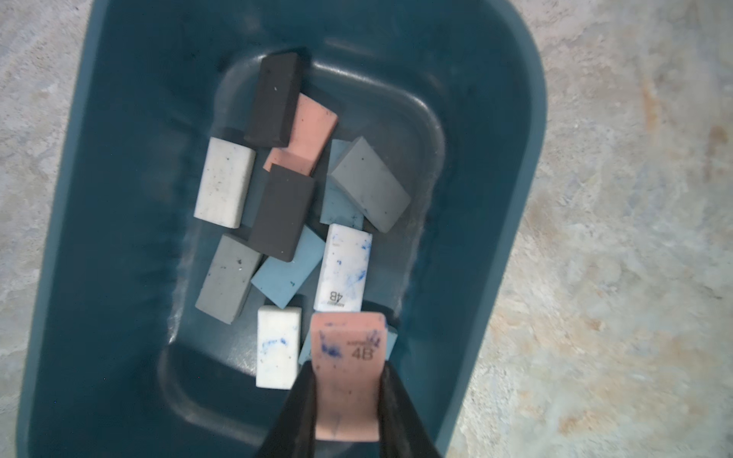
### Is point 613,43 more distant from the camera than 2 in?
Yes.

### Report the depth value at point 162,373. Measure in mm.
The depth is 159 mm.

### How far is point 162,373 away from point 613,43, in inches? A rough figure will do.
Straight line: 13 in.

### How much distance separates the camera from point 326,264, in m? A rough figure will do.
It's roughly 0.14 m from the lens.

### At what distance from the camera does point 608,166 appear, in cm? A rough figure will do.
About 15 cm.

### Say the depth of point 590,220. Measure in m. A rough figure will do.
Close to 0.16 m.

